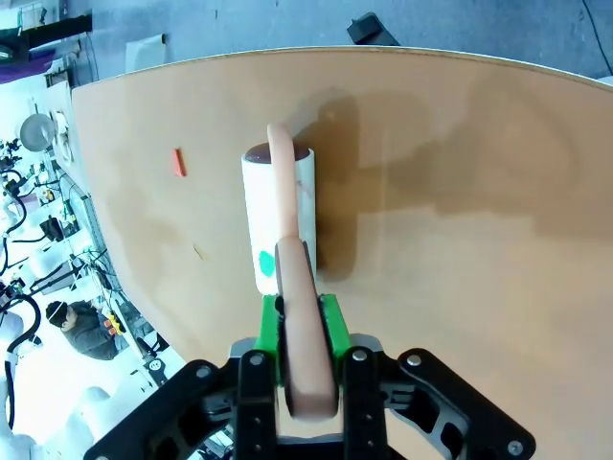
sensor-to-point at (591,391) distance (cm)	14.1
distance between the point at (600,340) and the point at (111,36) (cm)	342.8
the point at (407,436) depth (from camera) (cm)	27.5
